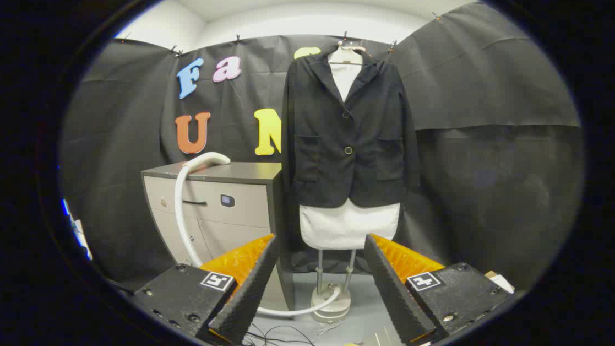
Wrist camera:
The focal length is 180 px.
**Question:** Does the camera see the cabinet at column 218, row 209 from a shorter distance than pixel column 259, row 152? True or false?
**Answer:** true

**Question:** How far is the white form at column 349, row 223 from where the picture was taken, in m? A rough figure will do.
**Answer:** The depth is 0.51 m.

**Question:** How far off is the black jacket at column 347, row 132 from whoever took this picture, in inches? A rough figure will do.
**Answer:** The depth is 20 in.

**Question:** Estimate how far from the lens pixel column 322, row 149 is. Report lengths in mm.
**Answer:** Looks like 514 mm.

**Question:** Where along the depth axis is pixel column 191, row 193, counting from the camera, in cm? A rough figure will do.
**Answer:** Pixel column 191, row 193 sits about 46 cm away.

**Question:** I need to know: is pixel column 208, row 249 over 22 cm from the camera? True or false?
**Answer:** true

